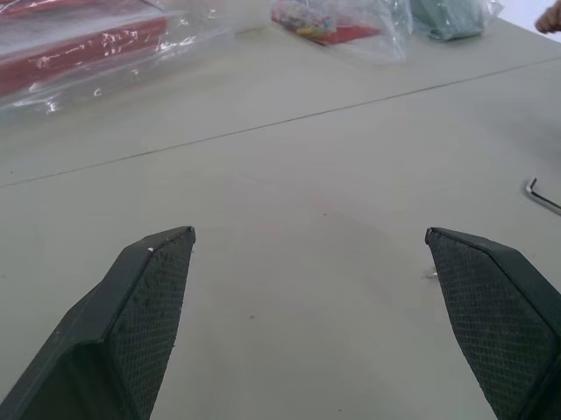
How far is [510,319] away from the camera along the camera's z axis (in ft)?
0.216

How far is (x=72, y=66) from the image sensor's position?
29.8 cm

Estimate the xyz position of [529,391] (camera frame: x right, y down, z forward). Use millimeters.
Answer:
(44, 32, 60)

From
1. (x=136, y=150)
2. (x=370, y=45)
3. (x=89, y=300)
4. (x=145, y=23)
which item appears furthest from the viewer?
(x=370, y=45)

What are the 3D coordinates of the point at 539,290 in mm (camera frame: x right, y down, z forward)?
(48, 14, 64)

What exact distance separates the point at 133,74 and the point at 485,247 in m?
0.353

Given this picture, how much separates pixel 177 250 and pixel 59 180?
188 mm

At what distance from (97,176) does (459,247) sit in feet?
0.753

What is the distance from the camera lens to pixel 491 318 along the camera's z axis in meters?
0.072

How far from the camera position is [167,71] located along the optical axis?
14.22 inches

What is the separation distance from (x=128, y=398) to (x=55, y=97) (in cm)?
31.5

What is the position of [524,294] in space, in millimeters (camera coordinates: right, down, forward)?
(45, 15, 63)

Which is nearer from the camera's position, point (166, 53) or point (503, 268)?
point (503, 268)

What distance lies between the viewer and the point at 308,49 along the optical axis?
452 millimetres

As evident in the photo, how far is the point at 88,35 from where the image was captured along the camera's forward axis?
11.84 inches

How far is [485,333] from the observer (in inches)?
2.90

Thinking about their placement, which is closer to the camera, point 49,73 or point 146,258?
point 146,258

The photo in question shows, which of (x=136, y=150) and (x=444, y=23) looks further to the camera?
(x=444, y=23)

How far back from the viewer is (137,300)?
0.064 meters

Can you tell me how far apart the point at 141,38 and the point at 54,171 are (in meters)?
0.177

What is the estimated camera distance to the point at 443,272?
9.3 centimetres

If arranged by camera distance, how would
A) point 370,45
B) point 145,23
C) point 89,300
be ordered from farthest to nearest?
point 370,45 > point 145,23 > point 89,300
